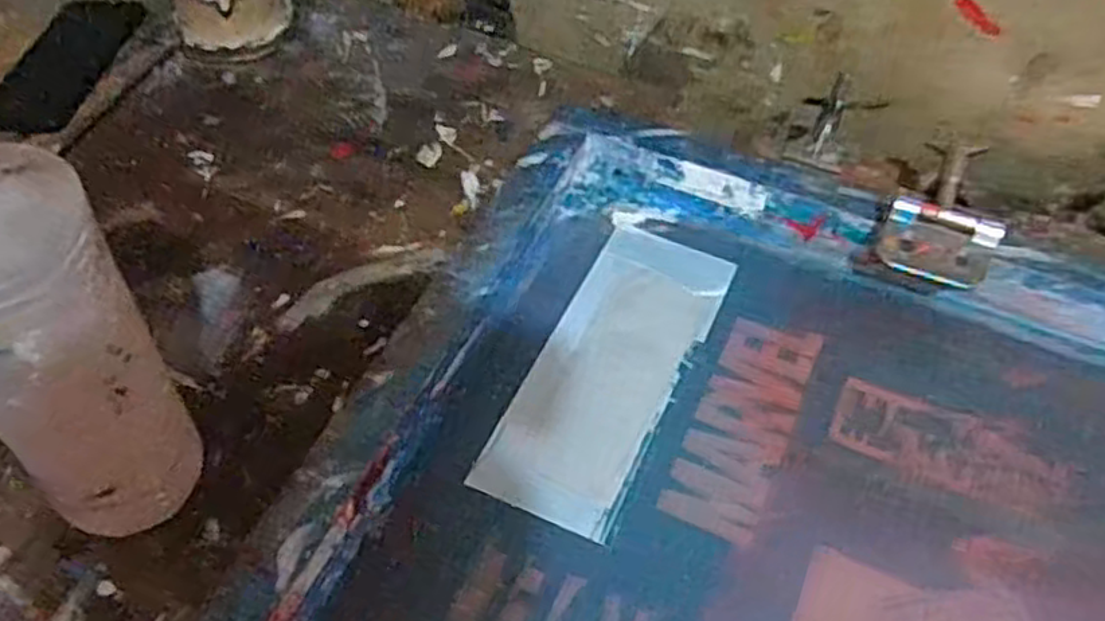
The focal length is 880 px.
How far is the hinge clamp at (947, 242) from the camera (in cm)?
51.2
